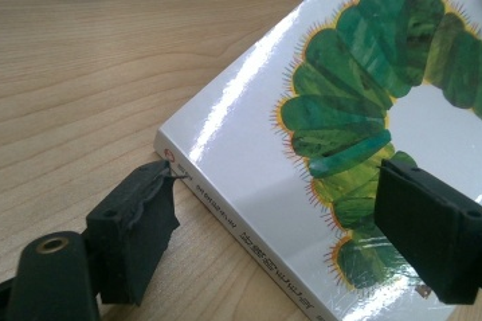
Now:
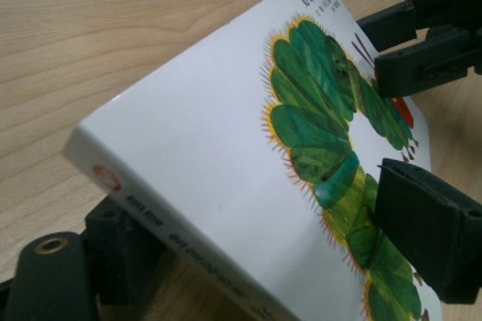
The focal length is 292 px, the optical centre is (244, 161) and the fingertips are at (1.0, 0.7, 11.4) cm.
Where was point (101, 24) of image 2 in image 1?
[148, 50]
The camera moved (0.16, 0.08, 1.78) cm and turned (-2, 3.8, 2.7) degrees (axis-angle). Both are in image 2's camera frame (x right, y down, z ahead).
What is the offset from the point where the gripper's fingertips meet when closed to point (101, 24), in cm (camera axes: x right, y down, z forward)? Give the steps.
In image 1: (148, 50)
Lens distortion: small
Without the rotation = (148, 50) rotated by (2, -3.8, -2.7) degrees = (119, 40)
Shift in x = 119 - 101 = 18 px
Pixels from centre = 119 - 244 = -125 px
Depth = (focal length * move right - pixels from centre * move ahead) / shift = (292 * 0.16 - (-125) * 1.78) / 18 = (46.72 - (-222.5)) / 18 = 269.22 / 18 = 15.0 cm
Right of the camera = (x - centre x) * depth / focal length = (101 - 244) * 15.0 / 292 = -7.3 cm
Down from the camera = (y - centre y) * depth / focal length = (24 - 161) * 15.0 / 292 = -7.0 cm
From the fingertips = (right, down, depth) - fingertips = (-7.3, -7.0, 15.0) - (1.0, 0.7, 11.4) = (-8.3, -7.7, 3.6) cm
If I closed now, would that point be between the fingertips? no
